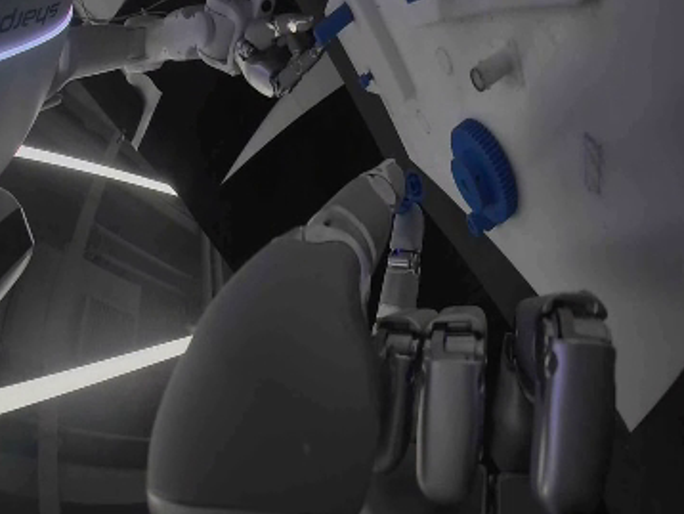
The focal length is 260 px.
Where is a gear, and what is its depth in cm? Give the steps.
Location: (484, 174)
Edges: (466, 121), (500, 225)
Size in pixels = sqrt((500 - 466)^2 + (225 - 121)^2) = 109 px
Physical size ≈ 6.0 cm
Distance = focal length * physical size / size in pixels = 260 * 6.0 / 109 = 14.3 cm
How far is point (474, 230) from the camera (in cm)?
18.8
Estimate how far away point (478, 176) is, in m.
0.142
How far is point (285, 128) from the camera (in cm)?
122.4
